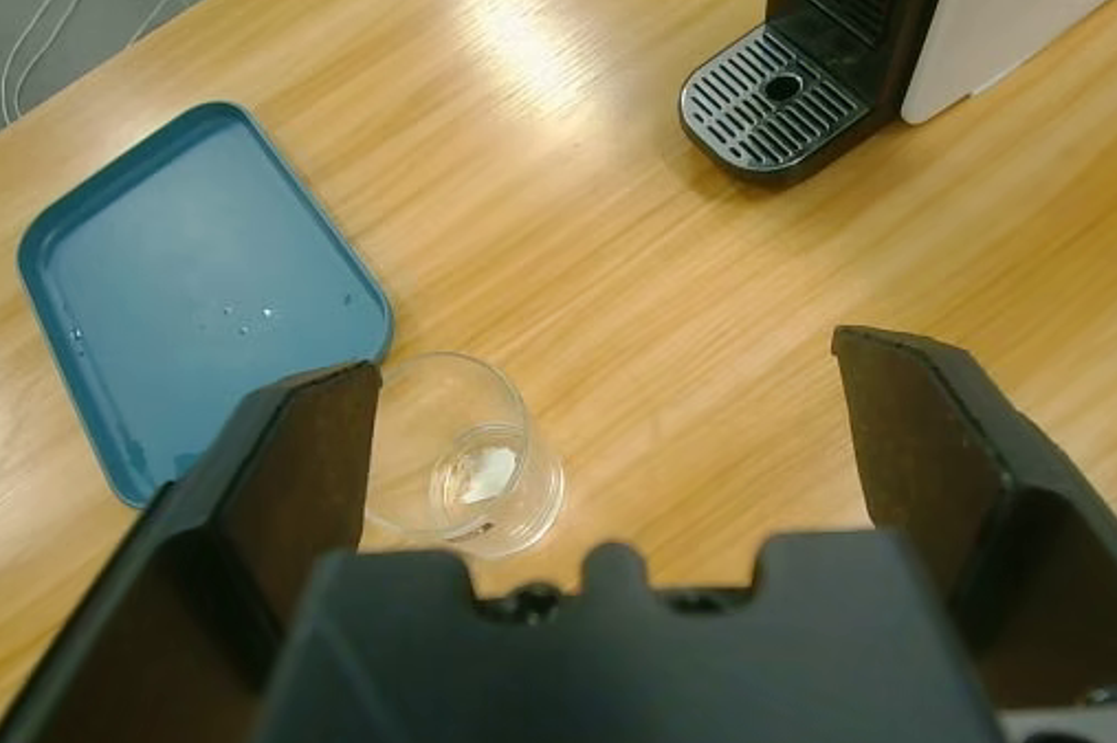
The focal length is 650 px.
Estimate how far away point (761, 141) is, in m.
0.334
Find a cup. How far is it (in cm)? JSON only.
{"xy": [465, 475], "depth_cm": 32.1}
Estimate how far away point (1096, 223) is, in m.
0.321
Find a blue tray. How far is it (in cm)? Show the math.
Pixel: (190, 280)
Opposite edges: (61, 372), (321, 211)
Span in the image = √((321 - 61)² + (372 - 211)²) = 306 px
Real span ≈ 17.1 cm
Depth = focal length · real span / span in the image = 650 · 17.1 / 306 = 36.3 cm
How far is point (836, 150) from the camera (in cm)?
34.0
